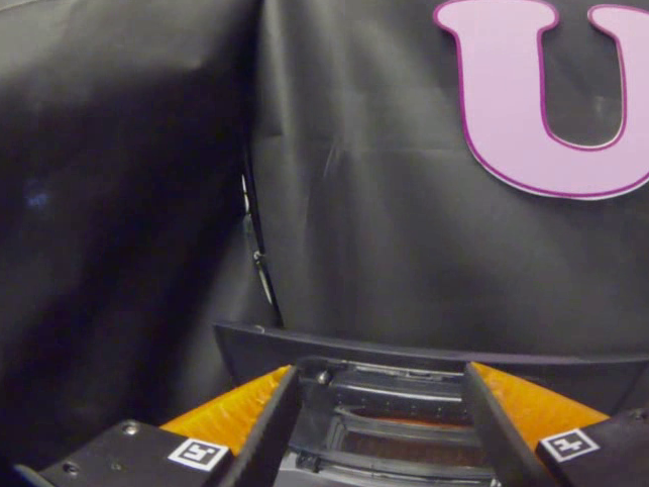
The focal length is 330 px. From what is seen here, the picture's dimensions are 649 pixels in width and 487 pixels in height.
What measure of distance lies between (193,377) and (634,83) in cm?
70.1

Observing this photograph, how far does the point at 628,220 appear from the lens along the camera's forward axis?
29.3 cm

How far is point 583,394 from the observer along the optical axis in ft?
0.55

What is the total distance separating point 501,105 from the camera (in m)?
0.33

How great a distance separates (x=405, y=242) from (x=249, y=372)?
29.2cm

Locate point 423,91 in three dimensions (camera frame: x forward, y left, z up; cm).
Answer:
(37.0, -11.9, 22.5)

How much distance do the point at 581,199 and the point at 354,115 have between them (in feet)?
1.06

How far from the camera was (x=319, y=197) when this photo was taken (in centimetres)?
42.7

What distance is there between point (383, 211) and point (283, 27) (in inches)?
12.49

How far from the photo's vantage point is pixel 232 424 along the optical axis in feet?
0.32

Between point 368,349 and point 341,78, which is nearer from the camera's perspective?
point 368,349

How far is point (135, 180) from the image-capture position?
27.9 cm

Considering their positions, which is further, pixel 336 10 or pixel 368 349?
pixel 336 10

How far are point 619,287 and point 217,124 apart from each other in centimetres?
58.3

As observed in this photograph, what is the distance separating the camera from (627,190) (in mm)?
279

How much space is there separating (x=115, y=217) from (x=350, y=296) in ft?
1.13

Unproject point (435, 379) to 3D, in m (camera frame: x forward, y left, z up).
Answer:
(0.197, -0.071, -0.106)

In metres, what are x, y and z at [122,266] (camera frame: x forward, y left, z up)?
(0.292, 0.208, -0.027)

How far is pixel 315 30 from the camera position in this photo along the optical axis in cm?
34.3

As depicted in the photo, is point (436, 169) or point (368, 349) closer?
point (368, 349)

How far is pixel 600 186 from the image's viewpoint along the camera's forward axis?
30.1 centimetres
